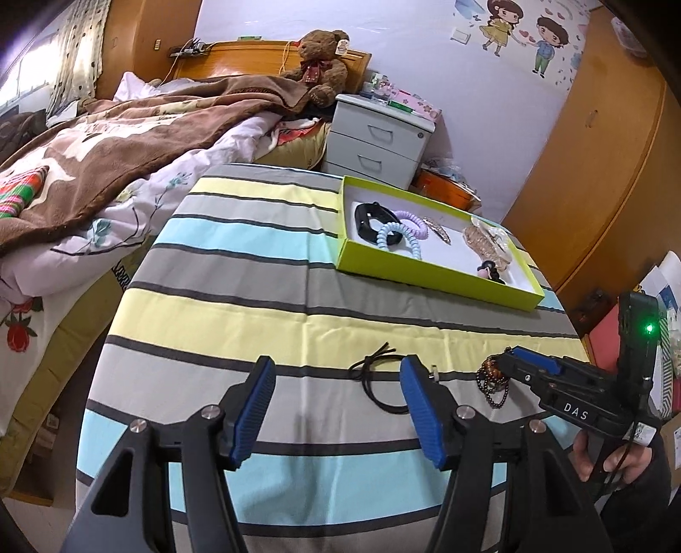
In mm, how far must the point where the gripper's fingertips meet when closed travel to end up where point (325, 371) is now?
44

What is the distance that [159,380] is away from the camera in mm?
132

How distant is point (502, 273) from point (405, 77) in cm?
130.7

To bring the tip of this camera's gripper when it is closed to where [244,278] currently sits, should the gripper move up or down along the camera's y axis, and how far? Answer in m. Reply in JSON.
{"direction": "up", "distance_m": 0.046}

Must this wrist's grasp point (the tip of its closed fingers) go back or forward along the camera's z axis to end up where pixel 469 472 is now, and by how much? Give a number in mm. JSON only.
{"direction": "back", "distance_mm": 80}

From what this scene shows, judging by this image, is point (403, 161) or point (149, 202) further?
point (403, 161)

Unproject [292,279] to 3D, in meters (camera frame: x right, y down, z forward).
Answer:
(-0.037, -0.011, 0.218)

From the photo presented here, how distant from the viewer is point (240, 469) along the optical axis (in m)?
0.114

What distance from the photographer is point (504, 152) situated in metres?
1.068

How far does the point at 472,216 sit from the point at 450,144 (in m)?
1.155

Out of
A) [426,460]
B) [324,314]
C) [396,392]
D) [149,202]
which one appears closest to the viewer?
[426,460]

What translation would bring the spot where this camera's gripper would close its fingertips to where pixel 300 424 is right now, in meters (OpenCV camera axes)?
(-0.022, 0.044, 0.012)

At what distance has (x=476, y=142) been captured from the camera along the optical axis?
1102 millimetres

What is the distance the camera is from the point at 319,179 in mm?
361

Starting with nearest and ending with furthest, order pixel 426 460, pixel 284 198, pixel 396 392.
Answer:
1. pixel 426 460
2. pixel 396 392
3. pixel 284 198

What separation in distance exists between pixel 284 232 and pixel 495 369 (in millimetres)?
242

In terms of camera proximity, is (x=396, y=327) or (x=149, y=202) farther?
(x=149, y=202)

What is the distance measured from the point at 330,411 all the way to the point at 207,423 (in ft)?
0.319

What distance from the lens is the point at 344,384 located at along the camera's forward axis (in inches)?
6.58

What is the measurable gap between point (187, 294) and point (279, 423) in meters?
0.119

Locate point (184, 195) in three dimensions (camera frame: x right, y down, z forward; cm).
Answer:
(-28.4, -18.3, 40.6)

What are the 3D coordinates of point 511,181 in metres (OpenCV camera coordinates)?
(0.997, -0.634, 1.154)

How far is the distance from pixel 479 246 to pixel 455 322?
15.7 centimetres

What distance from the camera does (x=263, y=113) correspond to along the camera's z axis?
0.686 m

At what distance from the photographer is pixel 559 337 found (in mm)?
270

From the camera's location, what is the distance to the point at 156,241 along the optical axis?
20.7 cm
